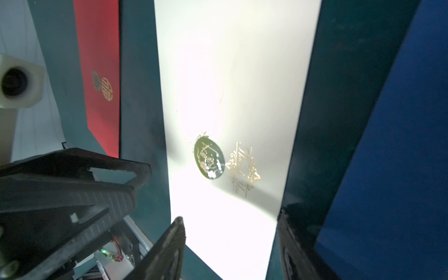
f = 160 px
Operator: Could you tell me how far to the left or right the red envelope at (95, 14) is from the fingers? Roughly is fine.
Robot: Should be 6 in left.
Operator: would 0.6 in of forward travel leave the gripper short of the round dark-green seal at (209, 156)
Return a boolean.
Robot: True
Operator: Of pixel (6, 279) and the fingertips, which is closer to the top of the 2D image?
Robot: The fingertips are closer to the top edge than pixel (6, 279).
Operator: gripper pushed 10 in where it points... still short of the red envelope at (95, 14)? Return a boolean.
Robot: False
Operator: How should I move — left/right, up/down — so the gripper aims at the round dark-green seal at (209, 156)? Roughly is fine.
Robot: Just 1 in left and 1 in up.
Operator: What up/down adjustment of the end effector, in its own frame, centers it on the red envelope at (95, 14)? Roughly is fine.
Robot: Shift 5 in up to line up.
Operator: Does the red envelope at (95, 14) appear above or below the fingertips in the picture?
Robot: The red envelope at (95, 14) appears above the fingertips in the picture.
